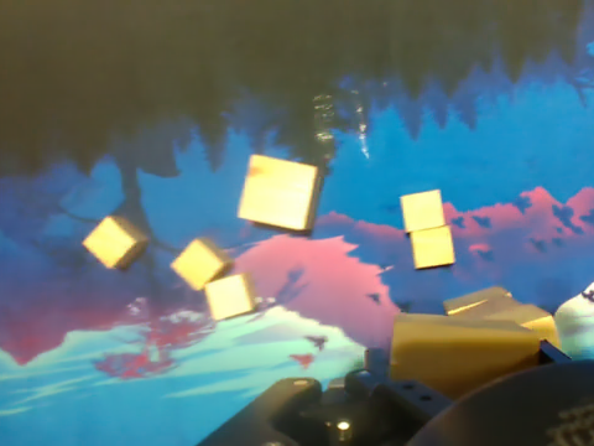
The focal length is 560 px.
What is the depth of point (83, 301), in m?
0.477
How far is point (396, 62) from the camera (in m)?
0.467
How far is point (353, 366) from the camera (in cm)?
46.9
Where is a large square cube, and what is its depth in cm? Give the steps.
Position in the image: (281, 185)
Edge pixels: (244, 186), (316, 200)
Span in pixels = sqrt((316 - 244)^2 + (200 - 186)^2) = 73 px
Physical span ≈ 5.5 cm
Depth = focal length * physical span / span in pixels = 560 * 5.5 / 73 = 42.2 cm
